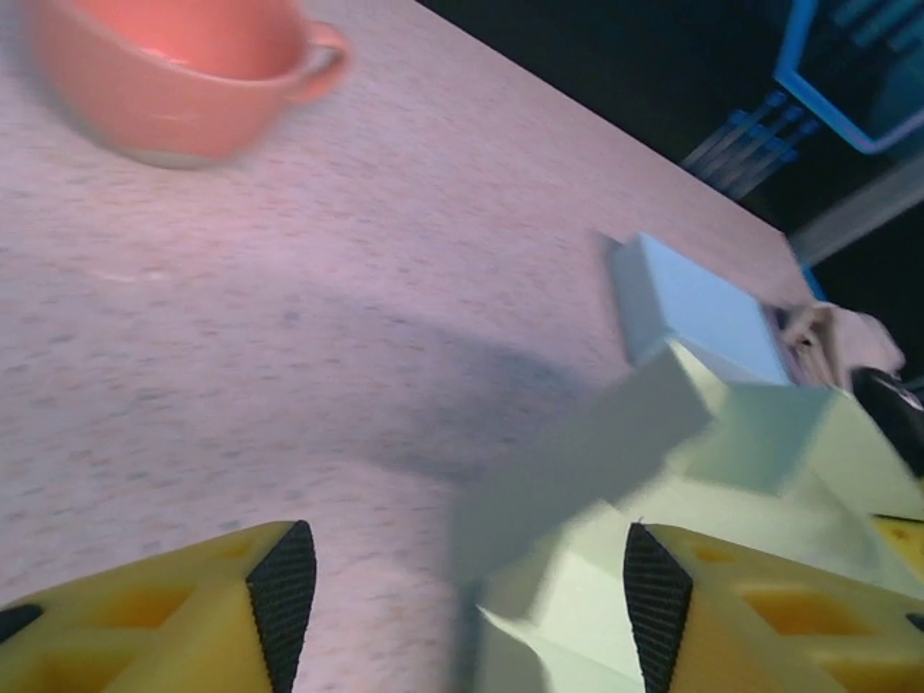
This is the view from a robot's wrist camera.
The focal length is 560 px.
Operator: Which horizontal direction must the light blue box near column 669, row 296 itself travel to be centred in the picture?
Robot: Left
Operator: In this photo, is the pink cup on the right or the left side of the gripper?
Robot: Left
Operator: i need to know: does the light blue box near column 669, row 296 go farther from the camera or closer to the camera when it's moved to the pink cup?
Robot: Closer
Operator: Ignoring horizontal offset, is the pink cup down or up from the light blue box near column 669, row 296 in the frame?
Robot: Up
